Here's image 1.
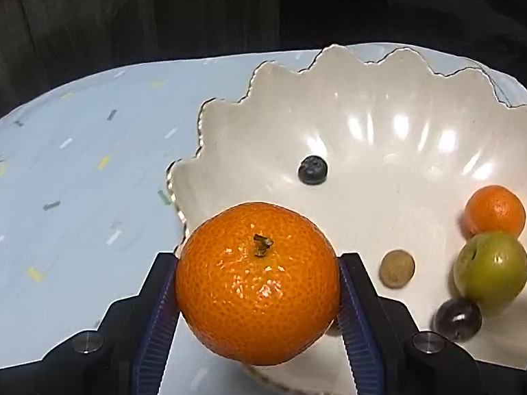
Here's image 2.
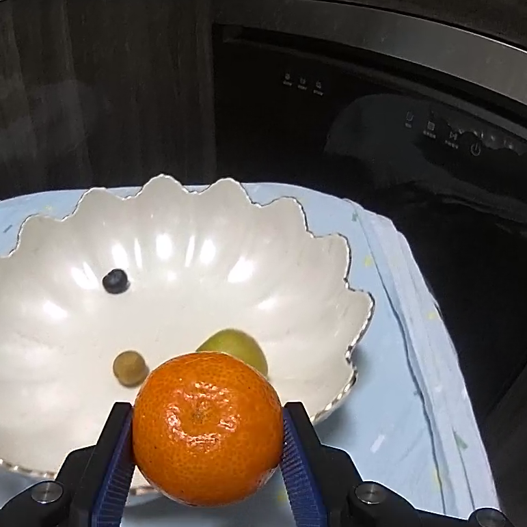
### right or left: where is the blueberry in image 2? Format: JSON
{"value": "left"}

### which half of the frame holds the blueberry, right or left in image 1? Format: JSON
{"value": "right"}

